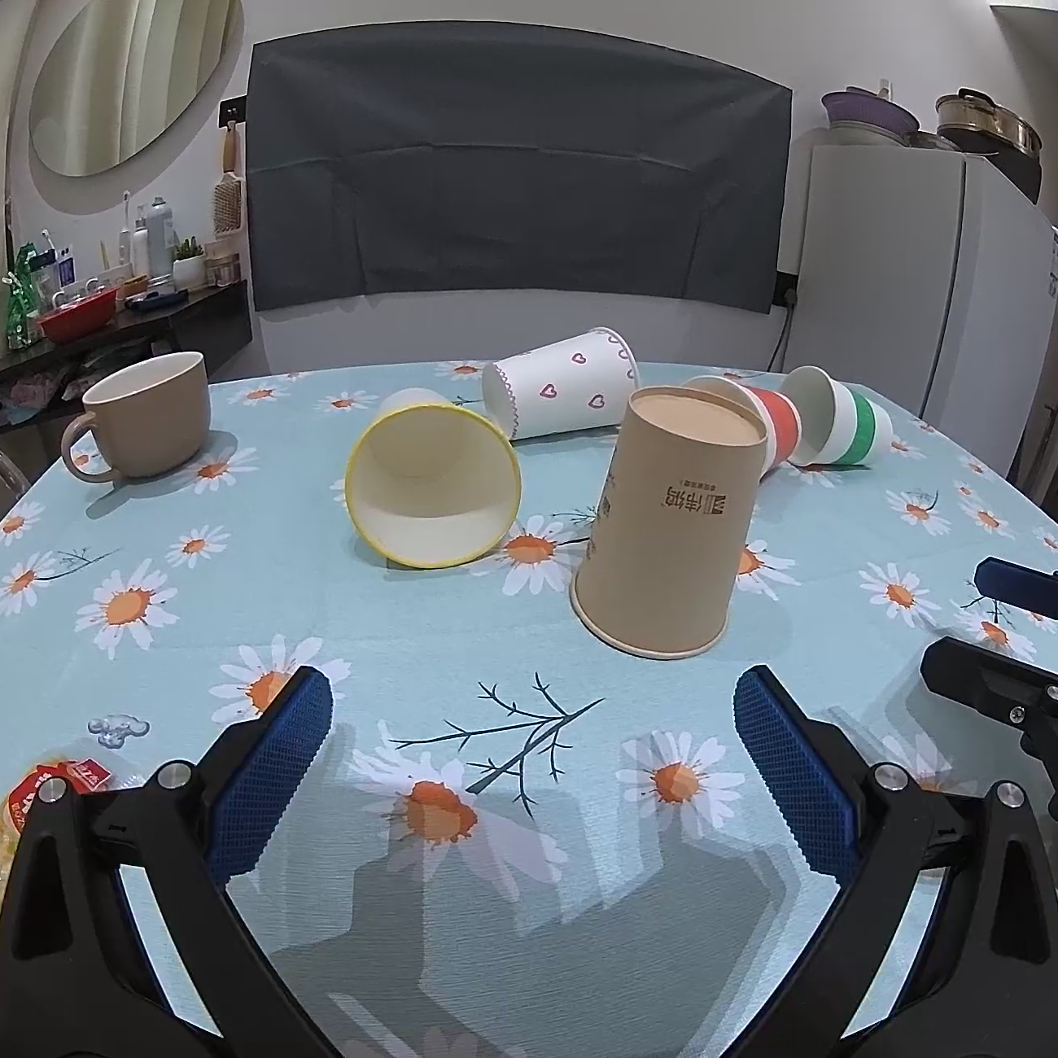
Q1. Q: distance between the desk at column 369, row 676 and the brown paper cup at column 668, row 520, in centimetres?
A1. Best guess: 11.8 centimetres.

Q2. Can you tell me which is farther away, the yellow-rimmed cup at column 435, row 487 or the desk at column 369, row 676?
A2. The farther one is the yellow-rimmed cup.

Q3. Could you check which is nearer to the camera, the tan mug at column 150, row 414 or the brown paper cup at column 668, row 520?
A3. The brown paper cup is the nearer one.

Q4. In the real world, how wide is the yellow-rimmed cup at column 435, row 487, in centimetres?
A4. 7.6 centimetres

